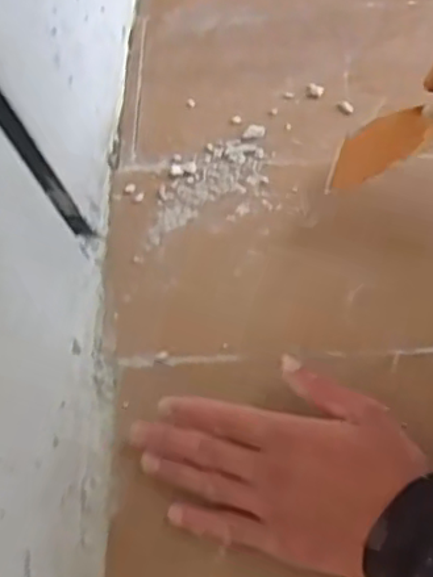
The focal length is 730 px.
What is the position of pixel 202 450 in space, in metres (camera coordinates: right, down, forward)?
(-0.008, 0.096, 0.450)

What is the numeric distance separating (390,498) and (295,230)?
19.9cm

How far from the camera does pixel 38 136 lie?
1.386 feet

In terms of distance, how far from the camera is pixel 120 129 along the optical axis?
58.1 centimetres

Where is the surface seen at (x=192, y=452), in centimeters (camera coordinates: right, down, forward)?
(-1.3, 9.8, 45.2)

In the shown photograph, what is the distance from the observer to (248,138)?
0.556 metres

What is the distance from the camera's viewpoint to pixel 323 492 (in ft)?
1.373

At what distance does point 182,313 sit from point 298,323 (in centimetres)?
8.0

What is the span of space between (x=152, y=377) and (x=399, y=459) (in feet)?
0.561

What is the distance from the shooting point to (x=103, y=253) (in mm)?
542

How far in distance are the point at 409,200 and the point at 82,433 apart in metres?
0.278

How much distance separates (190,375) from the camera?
0.496 m

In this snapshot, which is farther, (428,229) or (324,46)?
(324,46)

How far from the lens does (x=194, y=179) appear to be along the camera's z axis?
55.1cm

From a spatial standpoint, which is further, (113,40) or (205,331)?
(113,40)

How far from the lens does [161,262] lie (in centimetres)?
53.0

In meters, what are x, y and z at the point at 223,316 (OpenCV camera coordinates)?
(0.005, 0.018, 0.510)

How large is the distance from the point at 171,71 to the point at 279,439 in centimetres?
32.1

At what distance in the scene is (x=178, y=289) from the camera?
0.520m

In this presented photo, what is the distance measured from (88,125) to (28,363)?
0.187 metres

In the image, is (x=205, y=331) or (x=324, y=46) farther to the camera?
(x=324, y=46)
